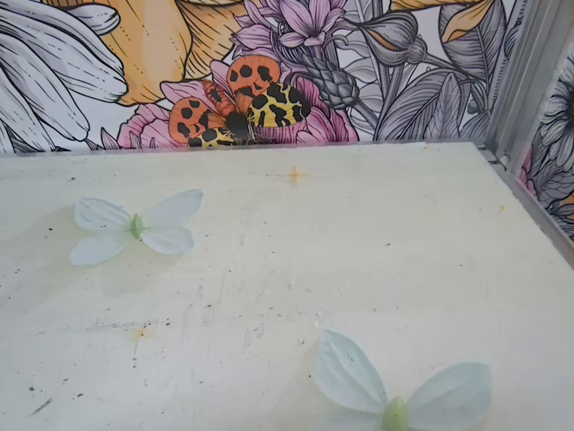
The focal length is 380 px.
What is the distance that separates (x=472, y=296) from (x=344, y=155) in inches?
7.58

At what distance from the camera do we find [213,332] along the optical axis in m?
0.236

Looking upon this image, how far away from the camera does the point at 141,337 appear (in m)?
0.236

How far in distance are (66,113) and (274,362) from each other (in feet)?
1.136

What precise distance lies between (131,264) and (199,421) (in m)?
0.132

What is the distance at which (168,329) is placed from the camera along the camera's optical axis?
240mm

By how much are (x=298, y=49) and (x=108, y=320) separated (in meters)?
0.292

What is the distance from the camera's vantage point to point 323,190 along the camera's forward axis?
0.348 m

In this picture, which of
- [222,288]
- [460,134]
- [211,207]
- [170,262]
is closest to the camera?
[222,288]

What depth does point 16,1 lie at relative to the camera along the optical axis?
375 mm

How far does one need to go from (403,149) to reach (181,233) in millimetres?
237

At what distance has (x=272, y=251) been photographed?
11.44 inches

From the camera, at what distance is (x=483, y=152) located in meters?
0.390

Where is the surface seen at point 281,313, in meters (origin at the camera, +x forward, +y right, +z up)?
(0.245, -0.003, -0.061)

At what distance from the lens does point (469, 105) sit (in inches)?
17.27

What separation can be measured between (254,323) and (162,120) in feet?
0.892

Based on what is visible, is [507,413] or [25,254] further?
[25,254]

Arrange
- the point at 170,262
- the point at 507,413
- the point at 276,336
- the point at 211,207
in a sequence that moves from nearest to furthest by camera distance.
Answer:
the point at 507,413
the point at 276,336
the point at 170,262
the point at 211,207

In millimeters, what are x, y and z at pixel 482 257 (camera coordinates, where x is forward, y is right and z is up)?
(274, 150, -31)

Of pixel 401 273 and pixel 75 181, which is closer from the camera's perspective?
pixel 401 273

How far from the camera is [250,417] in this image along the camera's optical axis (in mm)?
193

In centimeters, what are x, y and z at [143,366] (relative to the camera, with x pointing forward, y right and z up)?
(22.0, -8.3, -8.3)

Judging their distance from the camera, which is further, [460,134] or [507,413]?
[460,134]
